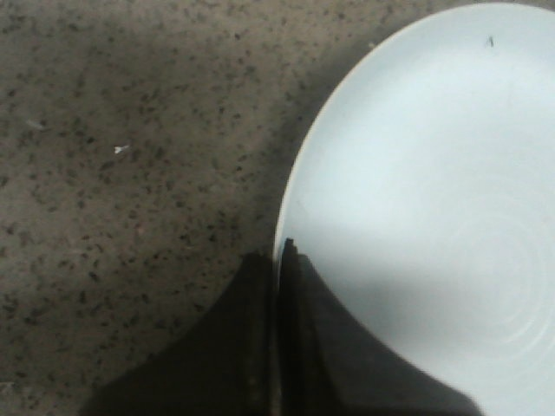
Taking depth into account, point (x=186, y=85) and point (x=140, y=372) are 9.9 centimeters apart.
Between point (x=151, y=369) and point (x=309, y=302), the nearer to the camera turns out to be point (x=151, y=369).
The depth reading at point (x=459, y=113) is 16.2 centimeters.
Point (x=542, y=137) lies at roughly 16.9 centimeters from the camera.
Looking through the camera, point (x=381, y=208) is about 15.3 centimeters away.
